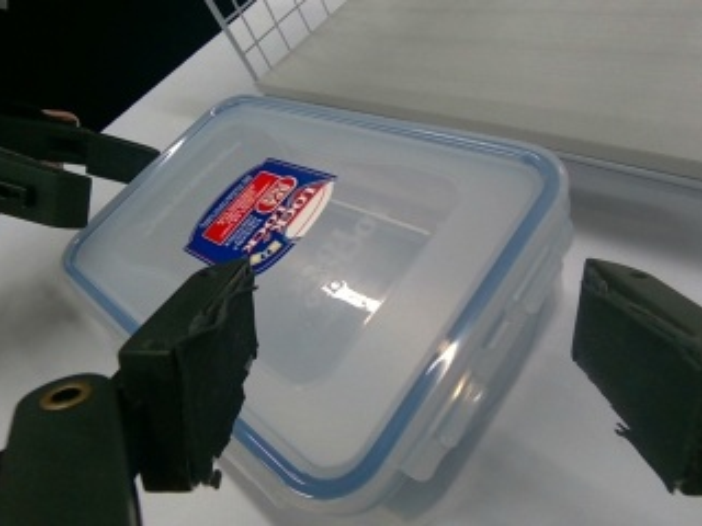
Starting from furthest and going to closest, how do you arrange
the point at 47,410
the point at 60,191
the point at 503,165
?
the point at 60,191
the point at 503,165
the point at 47,410

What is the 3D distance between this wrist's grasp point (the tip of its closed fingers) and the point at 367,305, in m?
0.030

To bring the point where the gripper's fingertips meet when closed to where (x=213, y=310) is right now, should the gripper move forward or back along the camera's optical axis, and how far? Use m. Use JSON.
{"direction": "back", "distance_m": 0.033}

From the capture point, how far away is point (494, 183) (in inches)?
5.84

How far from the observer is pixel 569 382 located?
0.169m

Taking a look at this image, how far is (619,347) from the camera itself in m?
0.080

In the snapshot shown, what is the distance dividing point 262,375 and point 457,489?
0.082 metres

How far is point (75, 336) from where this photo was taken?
0.984 ft

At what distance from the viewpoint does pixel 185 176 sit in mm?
218

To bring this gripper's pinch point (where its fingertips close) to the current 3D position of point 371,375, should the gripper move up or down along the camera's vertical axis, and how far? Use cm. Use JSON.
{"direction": "down", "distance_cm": 2.4}

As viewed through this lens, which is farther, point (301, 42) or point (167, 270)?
point (301, 42)

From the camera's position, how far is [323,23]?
0.402 meters

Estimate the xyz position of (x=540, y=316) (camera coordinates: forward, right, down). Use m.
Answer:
(0.188, 0.076, 0.022)

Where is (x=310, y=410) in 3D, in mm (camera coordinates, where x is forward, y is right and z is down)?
(127, -11, 39)

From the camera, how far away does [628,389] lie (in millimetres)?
78

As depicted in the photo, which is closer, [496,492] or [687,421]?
[687,421]

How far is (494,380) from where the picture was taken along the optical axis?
7.11 inches

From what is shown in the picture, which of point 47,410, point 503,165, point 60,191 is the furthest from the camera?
point 60,191

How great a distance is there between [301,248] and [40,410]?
0.343 feet

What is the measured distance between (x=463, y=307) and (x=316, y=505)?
6.1 centimetres

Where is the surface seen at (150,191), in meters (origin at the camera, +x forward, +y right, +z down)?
(0.224, -0.092, -0.033)

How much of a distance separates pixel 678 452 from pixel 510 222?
0.081m

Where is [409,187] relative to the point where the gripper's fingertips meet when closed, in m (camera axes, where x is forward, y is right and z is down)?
(0.048, 0.005, -0.032)

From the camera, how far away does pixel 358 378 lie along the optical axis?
128 millimetres

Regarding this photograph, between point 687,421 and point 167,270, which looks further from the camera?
point 167,270

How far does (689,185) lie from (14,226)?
0.484 meters

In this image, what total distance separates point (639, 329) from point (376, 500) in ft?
0.242
